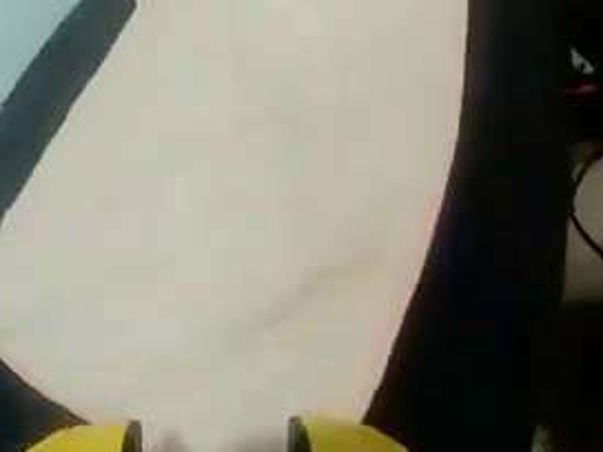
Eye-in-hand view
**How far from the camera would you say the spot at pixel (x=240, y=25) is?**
30.2 centimetres

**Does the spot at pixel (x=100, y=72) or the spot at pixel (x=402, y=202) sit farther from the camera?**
the spot at pixel (x=100, y=72)

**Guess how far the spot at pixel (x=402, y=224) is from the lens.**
16.3 centimetres

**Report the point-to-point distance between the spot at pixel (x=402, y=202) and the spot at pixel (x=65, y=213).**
22.1 centimetres

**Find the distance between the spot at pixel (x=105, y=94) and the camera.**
35.2 centimetres

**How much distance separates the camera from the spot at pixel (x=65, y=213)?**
28.0 centimetres

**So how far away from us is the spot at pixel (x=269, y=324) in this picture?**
16.7 centimetres

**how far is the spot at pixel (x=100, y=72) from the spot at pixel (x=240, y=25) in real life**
16.4 centimetres

